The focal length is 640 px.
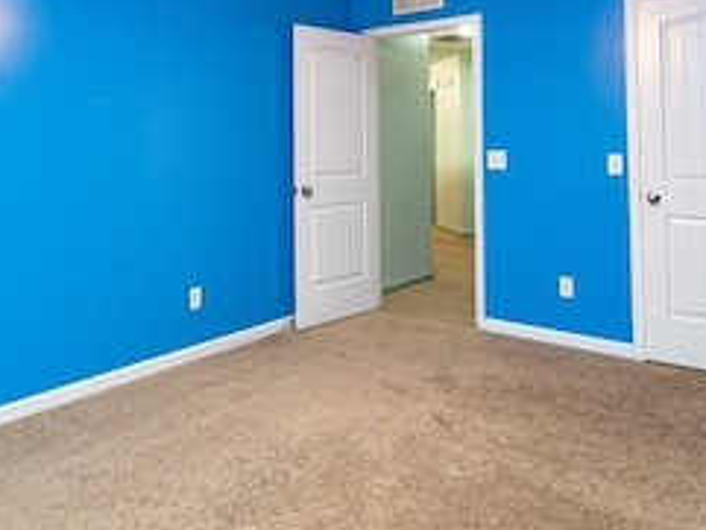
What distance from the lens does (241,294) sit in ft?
13.7

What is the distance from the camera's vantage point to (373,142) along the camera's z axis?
189 inches

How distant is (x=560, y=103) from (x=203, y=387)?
2.75 metres

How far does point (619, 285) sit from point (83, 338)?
10.1 ft

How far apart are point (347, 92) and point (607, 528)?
3.11 metres

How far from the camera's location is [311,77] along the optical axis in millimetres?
4306

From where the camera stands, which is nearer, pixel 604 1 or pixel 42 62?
pixel 42 62

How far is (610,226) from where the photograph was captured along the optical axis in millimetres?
4120

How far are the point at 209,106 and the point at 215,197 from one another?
1.85ft

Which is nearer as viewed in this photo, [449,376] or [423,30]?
[449,376]

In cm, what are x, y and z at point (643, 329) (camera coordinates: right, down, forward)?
(163, 29, 412)

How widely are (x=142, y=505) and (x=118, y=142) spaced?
5.86ft

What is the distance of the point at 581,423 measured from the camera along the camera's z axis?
3.25m

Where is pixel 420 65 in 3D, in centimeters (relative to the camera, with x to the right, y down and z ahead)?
(60, -191, 585)

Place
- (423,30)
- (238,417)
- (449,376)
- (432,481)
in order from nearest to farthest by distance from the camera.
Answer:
(432,481)
(238,417)
(449,376)
(423,30)

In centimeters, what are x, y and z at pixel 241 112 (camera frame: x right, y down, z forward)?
(-74, -101, 399)

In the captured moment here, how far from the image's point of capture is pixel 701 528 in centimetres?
247

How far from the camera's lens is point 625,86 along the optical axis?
389 centimetres

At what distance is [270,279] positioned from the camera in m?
4.40

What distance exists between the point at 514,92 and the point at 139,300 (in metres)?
2.72

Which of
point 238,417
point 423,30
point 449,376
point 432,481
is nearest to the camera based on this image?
point 432,481

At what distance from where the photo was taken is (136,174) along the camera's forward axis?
3.41m

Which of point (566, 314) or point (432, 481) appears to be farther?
point (566, 314)
